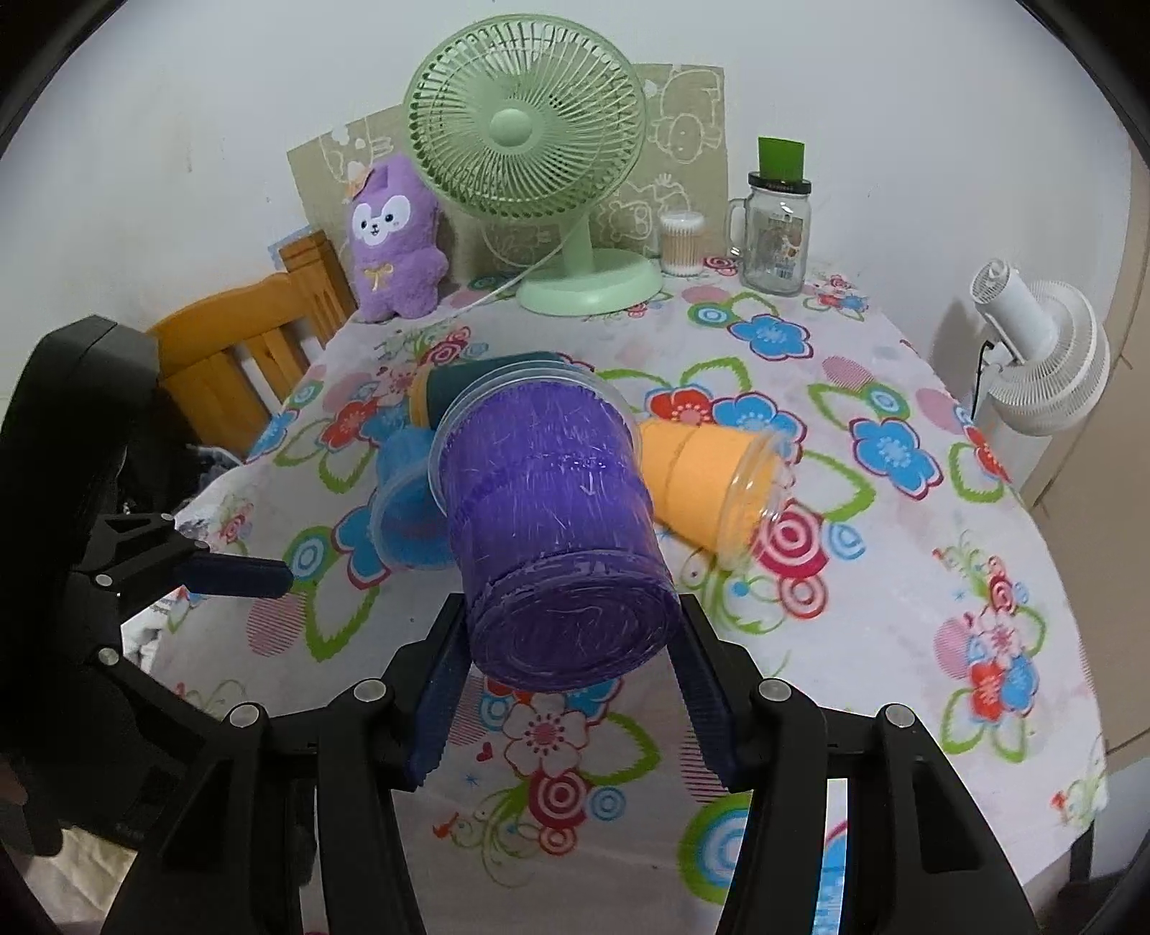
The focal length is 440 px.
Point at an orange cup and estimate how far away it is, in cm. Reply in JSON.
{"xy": [712, 482], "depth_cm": 20.0}
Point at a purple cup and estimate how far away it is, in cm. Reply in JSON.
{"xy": [537, 485], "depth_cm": 10.6}
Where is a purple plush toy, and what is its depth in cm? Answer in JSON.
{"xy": [401, 267], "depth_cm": 47.1}
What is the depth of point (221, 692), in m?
0.210
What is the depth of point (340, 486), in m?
0.326
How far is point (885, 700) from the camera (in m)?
0.166
